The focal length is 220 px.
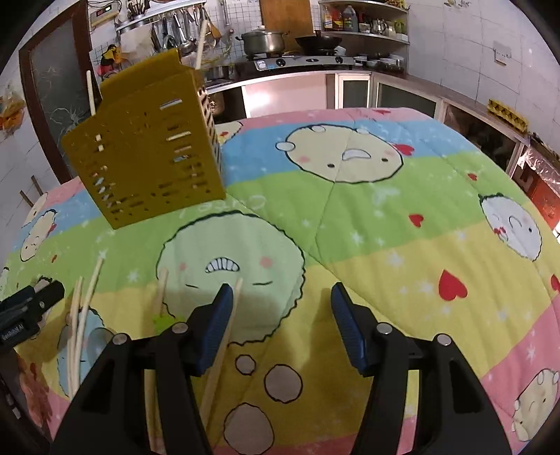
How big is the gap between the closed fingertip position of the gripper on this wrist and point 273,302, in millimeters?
12

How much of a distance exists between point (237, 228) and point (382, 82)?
148.2cm

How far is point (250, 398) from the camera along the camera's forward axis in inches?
3.62

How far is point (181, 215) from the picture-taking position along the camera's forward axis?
0.20 meters

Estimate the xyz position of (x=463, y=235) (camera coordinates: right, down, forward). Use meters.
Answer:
(0.158, 0.005, 0.137)

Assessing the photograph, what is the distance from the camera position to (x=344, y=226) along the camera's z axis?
165 millimetres

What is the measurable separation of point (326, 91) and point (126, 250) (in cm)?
137.8

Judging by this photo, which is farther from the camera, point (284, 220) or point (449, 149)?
point (449, 149)

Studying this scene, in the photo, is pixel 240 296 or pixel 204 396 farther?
pixel 240 296

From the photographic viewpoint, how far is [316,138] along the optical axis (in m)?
0.27

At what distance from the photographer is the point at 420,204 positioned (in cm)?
16.7

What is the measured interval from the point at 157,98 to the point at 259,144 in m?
0.16

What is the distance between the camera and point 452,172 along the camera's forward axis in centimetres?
19.4

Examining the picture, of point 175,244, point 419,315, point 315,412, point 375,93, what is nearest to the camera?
point 315,412

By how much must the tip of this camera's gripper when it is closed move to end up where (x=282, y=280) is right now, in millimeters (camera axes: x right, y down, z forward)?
(0, -3, 13)

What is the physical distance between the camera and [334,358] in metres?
0.10

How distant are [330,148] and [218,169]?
13.7cm

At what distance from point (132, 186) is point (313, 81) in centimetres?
125.4

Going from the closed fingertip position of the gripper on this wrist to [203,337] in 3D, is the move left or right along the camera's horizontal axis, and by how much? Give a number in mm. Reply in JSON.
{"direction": "left", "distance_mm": 32}

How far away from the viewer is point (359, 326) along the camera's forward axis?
0.08 metres

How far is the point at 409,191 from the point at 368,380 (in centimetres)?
16.8

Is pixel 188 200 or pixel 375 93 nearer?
pixel 188 200

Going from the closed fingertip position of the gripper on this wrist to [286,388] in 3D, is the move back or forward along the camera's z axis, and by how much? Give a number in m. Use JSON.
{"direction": "back", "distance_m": 0.034}

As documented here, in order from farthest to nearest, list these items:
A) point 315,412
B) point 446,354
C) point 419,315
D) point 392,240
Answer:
point 392,240 > point 419,315 > point 315,412 > point 446,354

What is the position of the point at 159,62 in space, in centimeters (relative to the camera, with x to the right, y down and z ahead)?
(-13.2, -18.1, 15.3)

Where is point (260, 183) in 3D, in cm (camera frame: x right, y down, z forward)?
(-2.0, -4.6, 21.5)

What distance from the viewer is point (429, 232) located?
14.6cm
